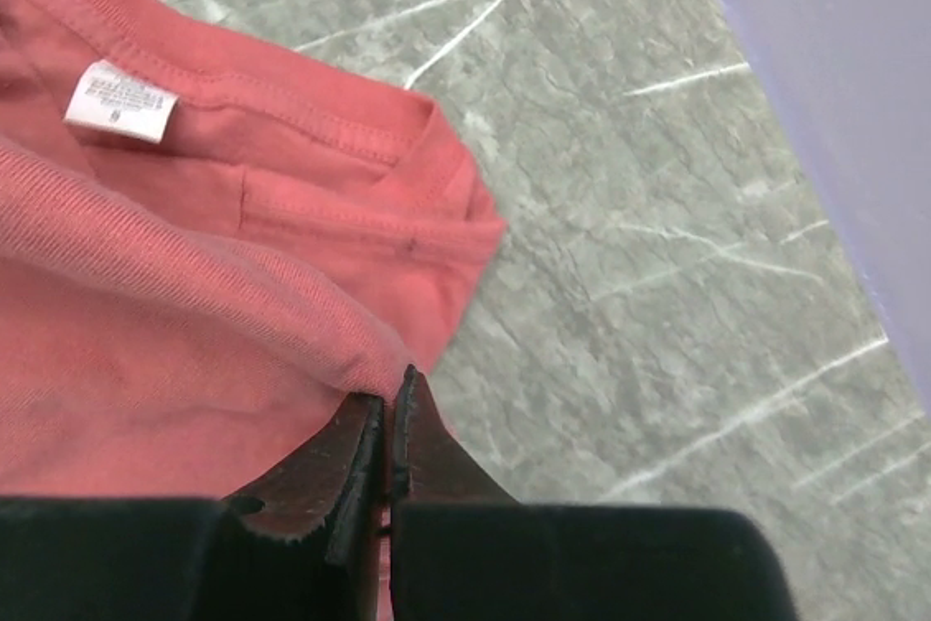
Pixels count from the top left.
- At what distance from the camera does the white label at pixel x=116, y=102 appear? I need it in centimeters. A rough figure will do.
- The camera is 19cm from the white label at pixel x=116, y=102.
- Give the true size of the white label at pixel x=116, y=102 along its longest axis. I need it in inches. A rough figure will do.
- Around 1in long.
